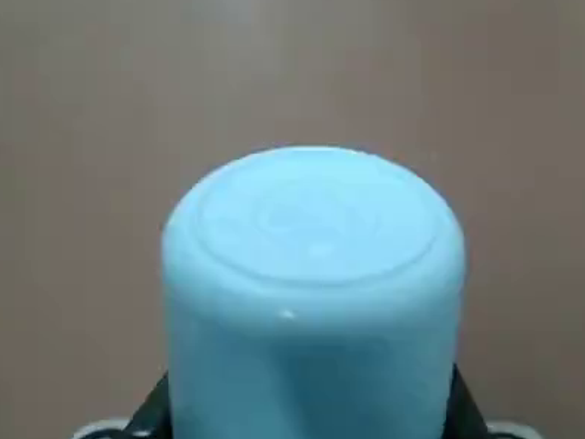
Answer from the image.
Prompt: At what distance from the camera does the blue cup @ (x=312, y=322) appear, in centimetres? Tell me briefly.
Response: Depth: 8.9 centimetres.

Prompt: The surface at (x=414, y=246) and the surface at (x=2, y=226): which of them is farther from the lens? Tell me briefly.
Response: The surface at (x=2, y=226), I'd say.

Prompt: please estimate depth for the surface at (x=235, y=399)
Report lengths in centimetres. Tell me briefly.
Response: Estimated at 9.8 centimetres.

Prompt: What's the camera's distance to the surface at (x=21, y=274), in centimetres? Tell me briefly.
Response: Somewhere near 44.9 centimetres.

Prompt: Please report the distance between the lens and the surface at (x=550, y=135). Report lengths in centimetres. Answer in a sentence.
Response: I'd say 43.2 centimetres.

